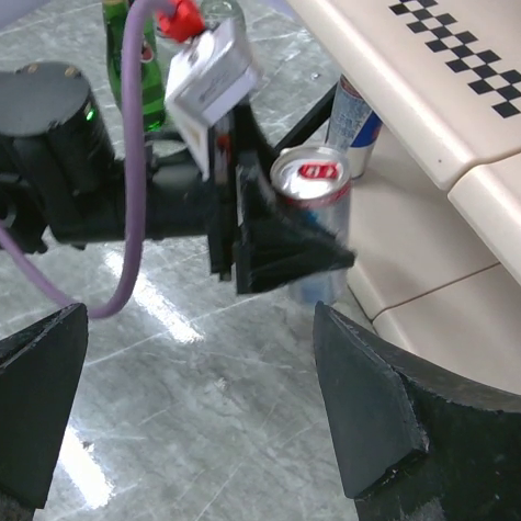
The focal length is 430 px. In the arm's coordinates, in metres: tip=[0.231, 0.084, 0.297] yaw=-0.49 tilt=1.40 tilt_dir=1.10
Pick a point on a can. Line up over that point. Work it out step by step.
Can: at (354, 126)
Going straight down, the gripper lands at: (235, 437)
Gap right in the picture ~ 0.127 m
Gap up in the picture ~ 0.267 m
Picture right, in the arm's axes = (cos(yaw), sin(yaw)) = (cos(-0.49), sin(-0.49)) = (0.882, -0.471)
Picture up, in the arm's axes = (-sin(yaw), cos(yaw)) = (0.471, 0.882)
Move = gap right * picture right + gap up * picture up = 0.127 * (0.882, -0.471) + 0.267 * (0.471, 0.882) = (0.238, 0.176) m
New position = tip + move = (0.231, 0.084) + (0.238, 0.176) = (0.469, 0.260) m
Distance to move = sqrt(0.238**2 + 0.176**2) = 0.296 m
Lined up already (within 0.02 m)? 0.296 >= 0.02, so no
